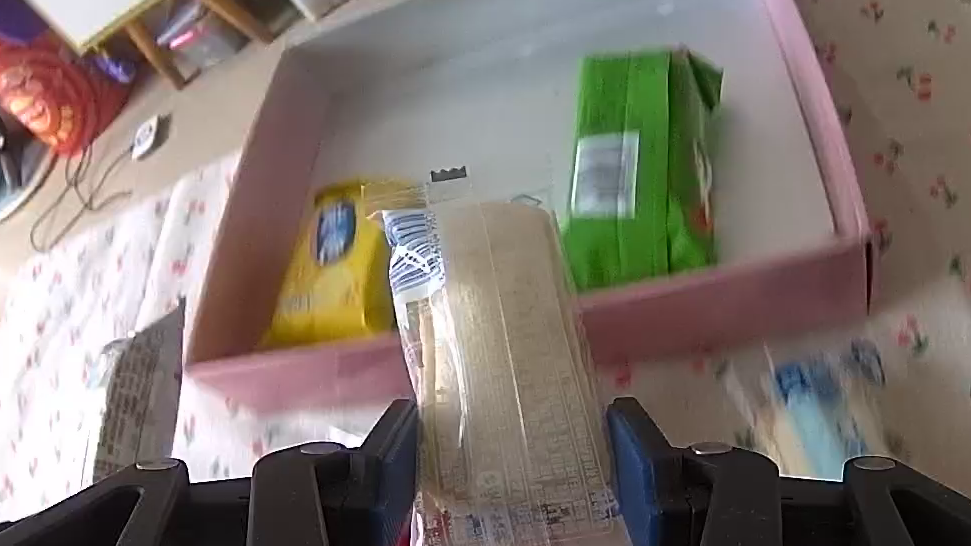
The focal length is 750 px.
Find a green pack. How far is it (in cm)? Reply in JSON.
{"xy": [643, 175], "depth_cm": 23.3}
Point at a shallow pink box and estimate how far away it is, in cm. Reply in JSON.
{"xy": [465, 76], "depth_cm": 37.2}
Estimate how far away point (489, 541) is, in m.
0.120
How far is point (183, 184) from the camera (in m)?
0.440
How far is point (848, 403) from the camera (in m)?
0.191
